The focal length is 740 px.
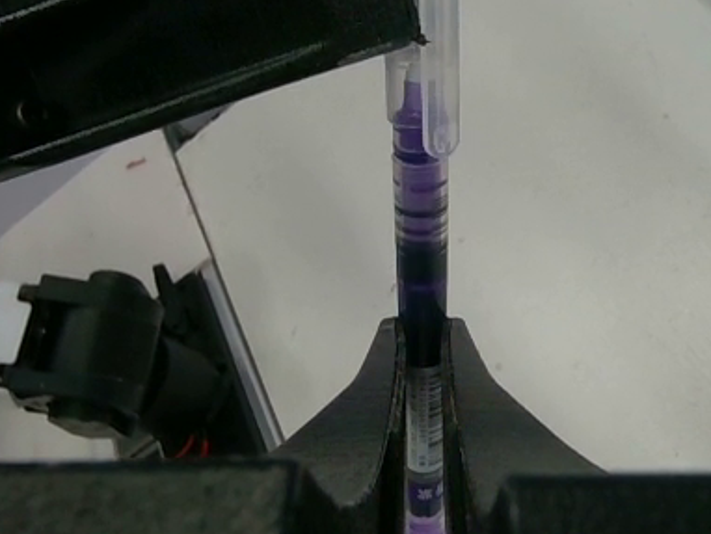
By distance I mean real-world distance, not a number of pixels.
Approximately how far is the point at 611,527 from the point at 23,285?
437mm

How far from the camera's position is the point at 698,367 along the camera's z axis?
37.6 centimetres

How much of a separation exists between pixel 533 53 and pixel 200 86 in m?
0.435

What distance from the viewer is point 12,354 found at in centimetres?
41.2

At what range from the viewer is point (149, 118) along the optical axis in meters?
0.130

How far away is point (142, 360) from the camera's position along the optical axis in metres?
0.438

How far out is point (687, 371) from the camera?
379 mm

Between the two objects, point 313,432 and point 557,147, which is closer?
point 313,432

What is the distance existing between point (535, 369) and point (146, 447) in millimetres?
282

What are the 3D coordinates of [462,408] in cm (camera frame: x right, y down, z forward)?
(1.4, 1.9, 9.7)

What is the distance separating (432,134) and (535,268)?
0.346 m

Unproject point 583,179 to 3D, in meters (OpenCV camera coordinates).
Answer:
(0.146, -0.056, 0.455)

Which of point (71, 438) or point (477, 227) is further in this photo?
point (71, 438)

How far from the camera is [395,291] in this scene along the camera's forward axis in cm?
49.7

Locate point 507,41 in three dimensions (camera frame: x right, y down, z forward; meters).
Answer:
(0.113, -0.168, 0.530)

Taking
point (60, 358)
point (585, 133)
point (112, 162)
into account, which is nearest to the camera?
point (60, 358)

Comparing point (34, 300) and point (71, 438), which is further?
point (71, 438)

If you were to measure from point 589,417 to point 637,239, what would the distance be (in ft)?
0.360

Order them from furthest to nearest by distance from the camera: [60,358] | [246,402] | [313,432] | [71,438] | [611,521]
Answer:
[71,438] → [246,402] → [60,358] → [313,432] → [611,521]

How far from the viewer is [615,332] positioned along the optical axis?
1.337ft

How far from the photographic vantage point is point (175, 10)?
12.3 cm

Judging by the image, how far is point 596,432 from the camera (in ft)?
1.287

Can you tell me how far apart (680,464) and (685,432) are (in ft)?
0.054
